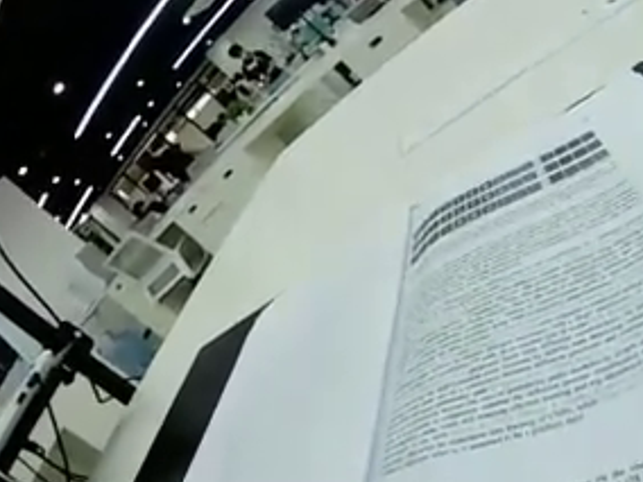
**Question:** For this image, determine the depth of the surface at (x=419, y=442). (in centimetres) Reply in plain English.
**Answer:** The depth at the surface at (x=419, y=442) is 16.6 centimeters.

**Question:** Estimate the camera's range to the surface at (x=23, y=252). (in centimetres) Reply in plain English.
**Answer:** In this image, the depth of the surface at (x=23, y=252) is roughly 400.0 centimeters.

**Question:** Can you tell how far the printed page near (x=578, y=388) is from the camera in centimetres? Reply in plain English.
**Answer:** The estimated depth of the printed page near (x=578, y=388) from the camera is 13.2 centimeters.

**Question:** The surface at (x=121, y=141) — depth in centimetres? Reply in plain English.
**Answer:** The surface at (x=121, y=141) has a depth from the camera of 542.9 centimeters.

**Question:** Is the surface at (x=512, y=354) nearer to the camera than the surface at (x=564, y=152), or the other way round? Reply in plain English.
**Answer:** Out of the surface at (x=564, y=152) and the surface at (x=512, y=354), closest to the camera is the surface at (x=512, y=354).

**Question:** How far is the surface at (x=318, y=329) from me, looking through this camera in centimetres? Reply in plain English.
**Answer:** Relative to the camera, the surface at (x=318, y=329) sits at a depth of 31.3 centimeters.

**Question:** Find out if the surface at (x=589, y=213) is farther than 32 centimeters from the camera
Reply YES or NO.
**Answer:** NO

